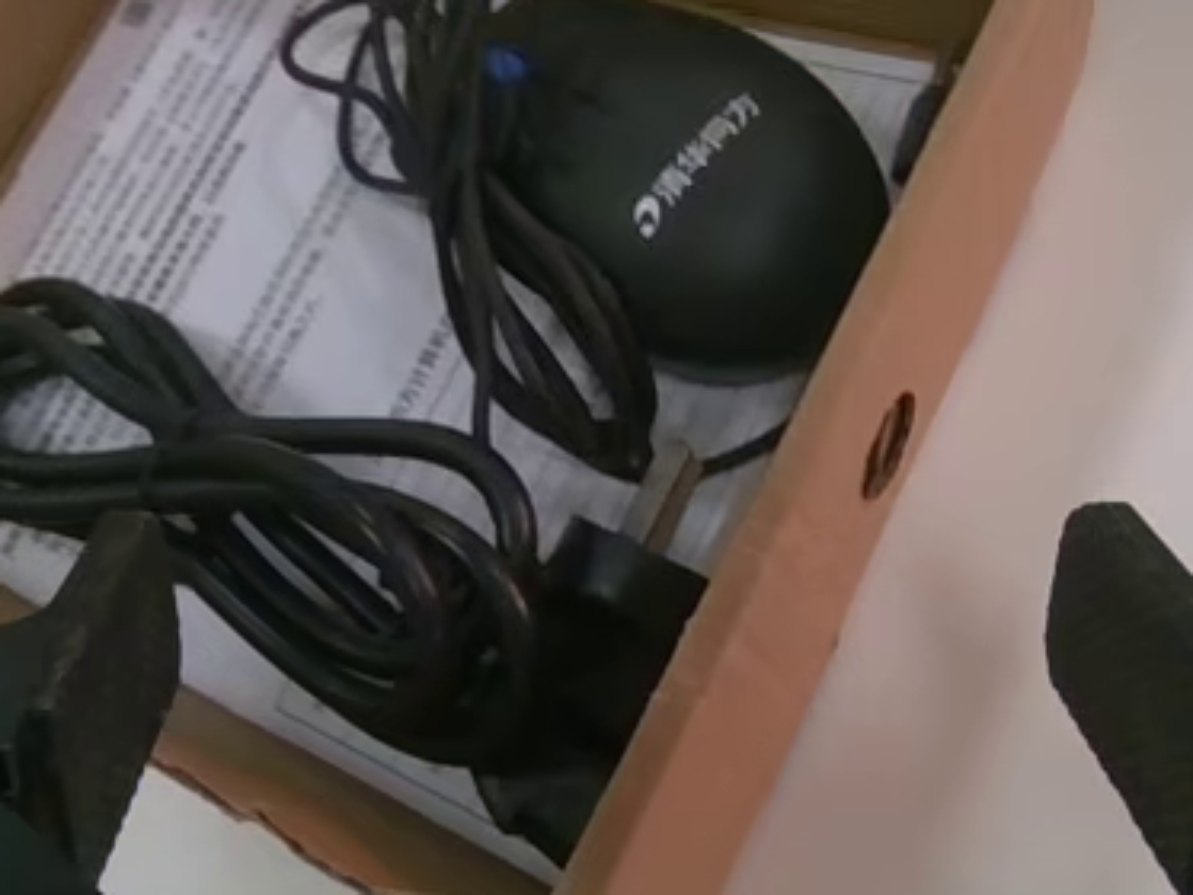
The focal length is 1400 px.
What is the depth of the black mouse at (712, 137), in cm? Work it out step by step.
Real span ~ 4.8 cm
Edges: (581, 247), (799, 65)
Span in the image = sqrt((799 - 581)**2 + (247 - 65)**2) = 284 px
Distance = focal length * real span / span in the image = 1400 * 4.8 / 284 = 23.7 cm
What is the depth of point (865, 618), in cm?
23.2
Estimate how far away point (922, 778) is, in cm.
22.1
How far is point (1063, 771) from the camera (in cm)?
21.3
